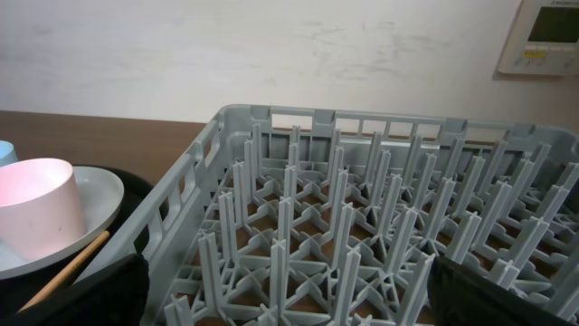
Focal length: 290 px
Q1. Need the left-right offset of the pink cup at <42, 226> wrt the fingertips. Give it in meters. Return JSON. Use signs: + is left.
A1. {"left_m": 0.233}

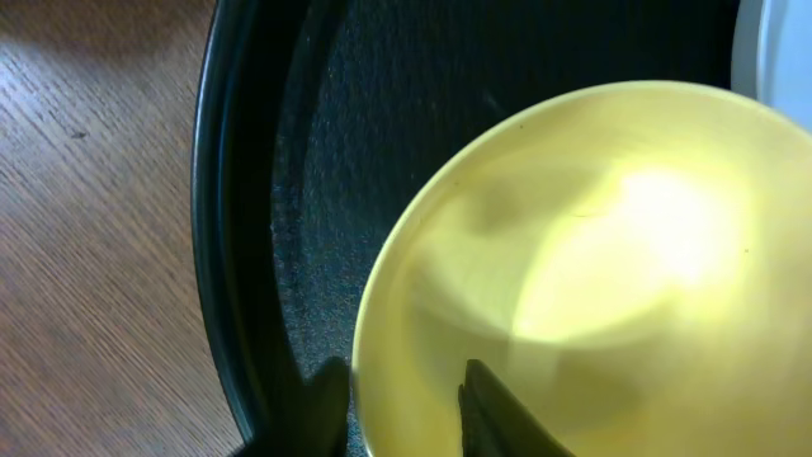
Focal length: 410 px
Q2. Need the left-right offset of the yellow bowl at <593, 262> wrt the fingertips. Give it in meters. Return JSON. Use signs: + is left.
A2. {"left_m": -0.055}

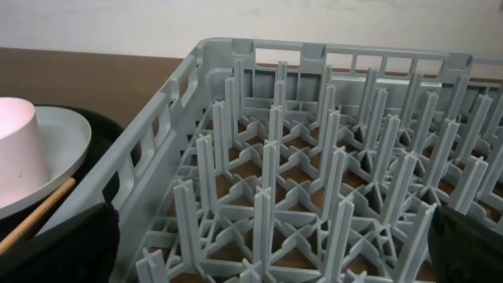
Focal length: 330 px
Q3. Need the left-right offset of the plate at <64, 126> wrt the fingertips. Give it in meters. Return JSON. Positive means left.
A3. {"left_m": 0.258}

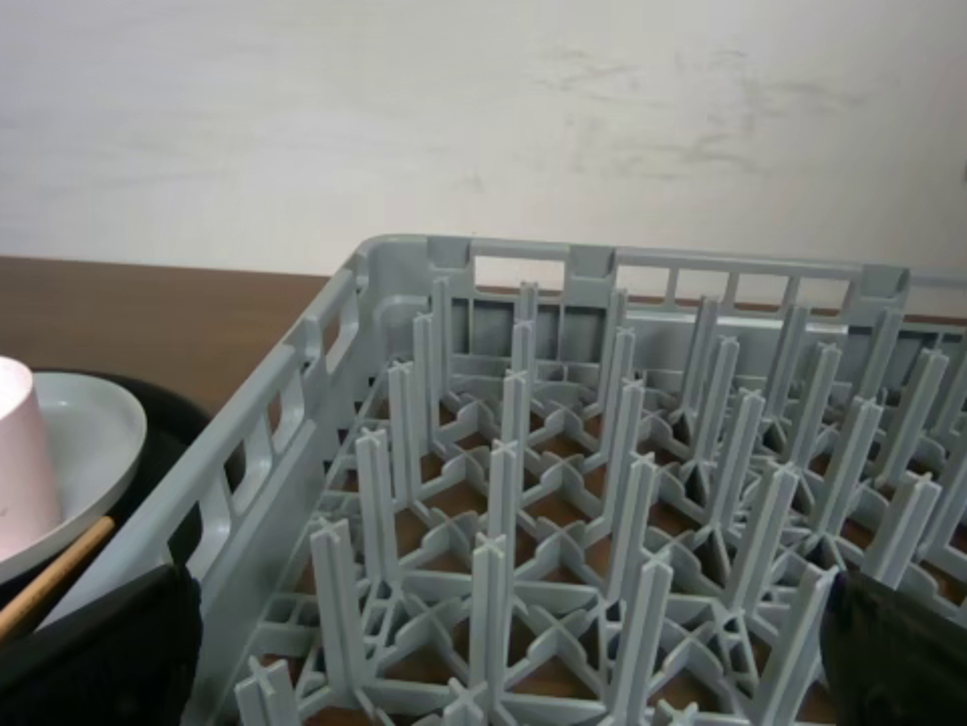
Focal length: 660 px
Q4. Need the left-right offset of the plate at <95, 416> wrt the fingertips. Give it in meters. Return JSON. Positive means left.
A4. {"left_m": 0.255}

